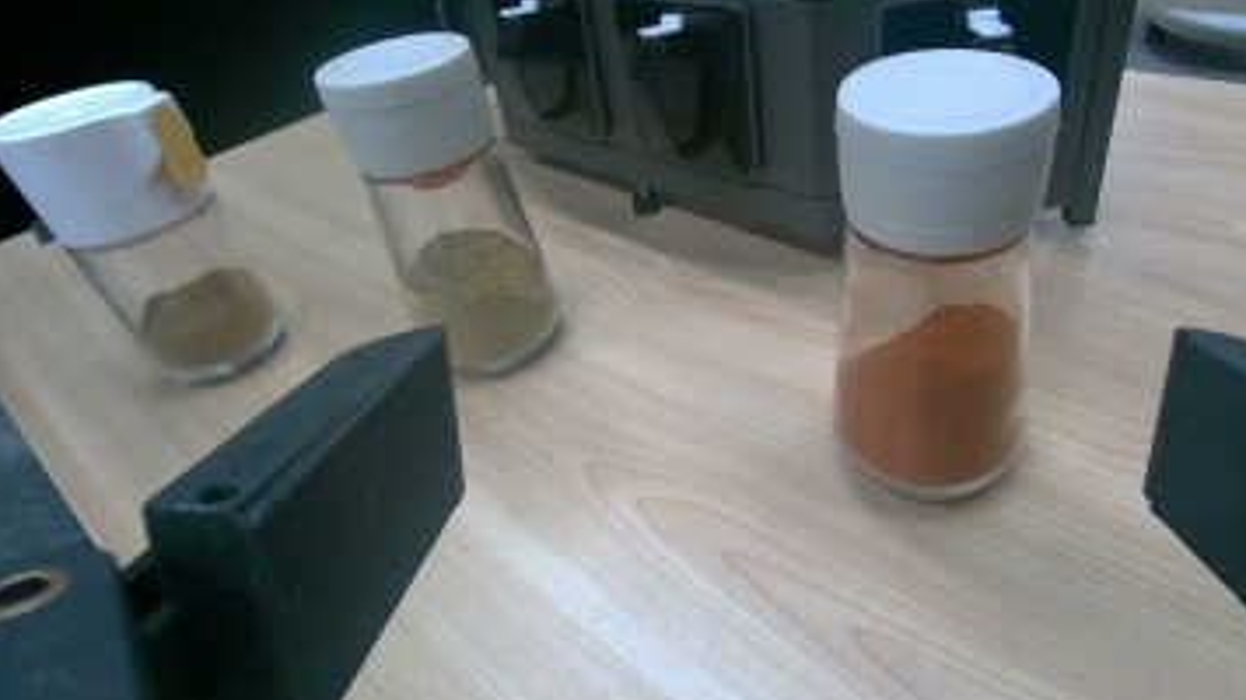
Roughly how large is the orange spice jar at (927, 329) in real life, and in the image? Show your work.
Real span ≈ 14.2 cm
Edges: (914, 494), (951, 51)
Apparent span = √((951 − 914)² + (494 − 51)²) = 445 px
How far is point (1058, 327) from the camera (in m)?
0.33
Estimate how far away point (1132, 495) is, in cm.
25.9
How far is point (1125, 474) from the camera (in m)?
0.27
